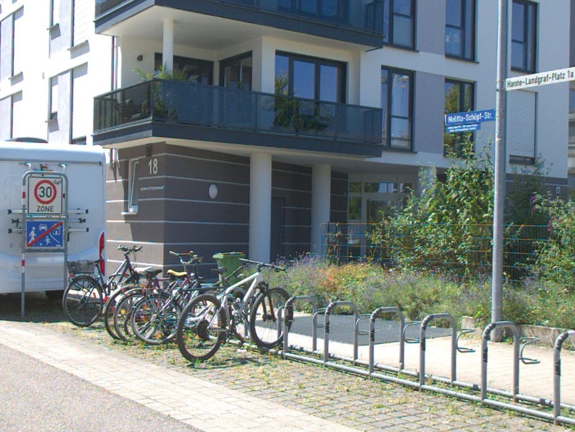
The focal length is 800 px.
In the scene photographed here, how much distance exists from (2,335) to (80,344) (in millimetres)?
1480

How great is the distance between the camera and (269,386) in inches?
287

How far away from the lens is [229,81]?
22.8 meters

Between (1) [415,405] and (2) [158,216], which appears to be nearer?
(1) [415,405]

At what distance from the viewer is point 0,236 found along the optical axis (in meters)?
12.9

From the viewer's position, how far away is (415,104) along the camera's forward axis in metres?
23.7

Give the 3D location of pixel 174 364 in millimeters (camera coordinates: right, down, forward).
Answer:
(-1186, 1493, 8366)

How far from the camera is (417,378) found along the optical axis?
24.7ft

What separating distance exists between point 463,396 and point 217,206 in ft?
47.0

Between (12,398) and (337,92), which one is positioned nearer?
(12,398)

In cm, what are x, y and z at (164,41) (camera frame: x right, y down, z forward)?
(-295, -398, 1913)

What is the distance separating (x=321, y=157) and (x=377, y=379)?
15766 millimetres

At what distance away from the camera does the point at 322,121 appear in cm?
2219

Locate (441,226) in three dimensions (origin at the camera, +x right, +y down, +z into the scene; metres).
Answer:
(2.71, 0.17, 14.29)

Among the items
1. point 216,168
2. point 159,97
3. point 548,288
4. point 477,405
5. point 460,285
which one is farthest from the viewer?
point 216,168

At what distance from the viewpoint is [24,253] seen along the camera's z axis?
40.6ft

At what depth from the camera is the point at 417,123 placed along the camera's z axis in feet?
77.9

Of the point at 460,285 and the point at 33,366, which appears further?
the point at 460,285

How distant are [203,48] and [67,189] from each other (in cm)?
1021

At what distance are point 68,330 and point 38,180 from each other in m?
3.01

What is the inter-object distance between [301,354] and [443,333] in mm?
2801

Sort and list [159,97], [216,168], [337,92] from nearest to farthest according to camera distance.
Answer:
1. [159,97]
2. [216,168]
3. [337,92]

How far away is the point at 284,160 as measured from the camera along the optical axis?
23.7m
